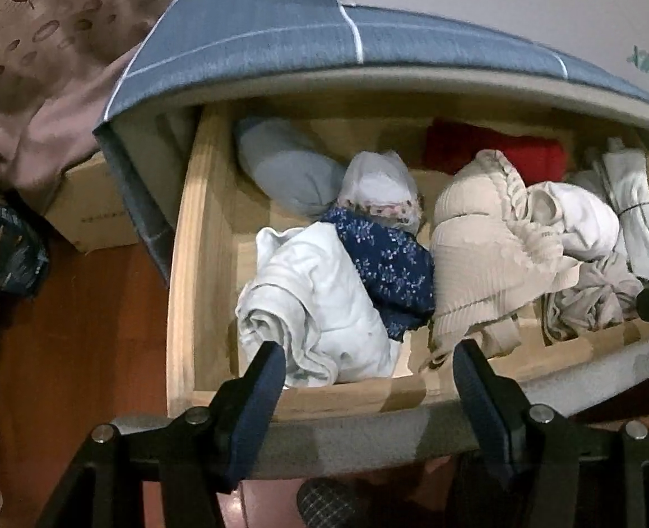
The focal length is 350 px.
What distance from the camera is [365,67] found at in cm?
14.5

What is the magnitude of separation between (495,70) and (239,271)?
8.48 inches

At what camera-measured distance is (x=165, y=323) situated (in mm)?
564

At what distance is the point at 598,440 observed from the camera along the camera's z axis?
5.6cm

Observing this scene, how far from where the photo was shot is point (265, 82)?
147mm

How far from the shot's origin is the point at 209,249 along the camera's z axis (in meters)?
0.200

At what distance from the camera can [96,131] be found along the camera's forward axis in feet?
0.466

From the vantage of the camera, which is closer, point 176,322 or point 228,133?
point 176,322

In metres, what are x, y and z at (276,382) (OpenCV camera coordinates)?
(-0.016, 0.038, 0.106)

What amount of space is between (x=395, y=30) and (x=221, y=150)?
0.146 meters

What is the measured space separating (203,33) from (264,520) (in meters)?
0.601

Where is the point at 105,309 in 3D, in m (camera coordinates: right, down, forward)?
(-0.435, 0.091, 0.575)

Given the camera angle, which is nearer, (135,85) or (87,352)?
(135,85)

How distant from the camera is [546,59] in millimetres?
148

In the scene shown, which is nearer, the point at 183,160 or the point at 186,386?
the point at 186,386

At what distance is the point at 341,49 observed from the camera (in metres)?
0.140

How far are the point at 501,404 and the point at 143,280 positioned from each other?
0.657 metres
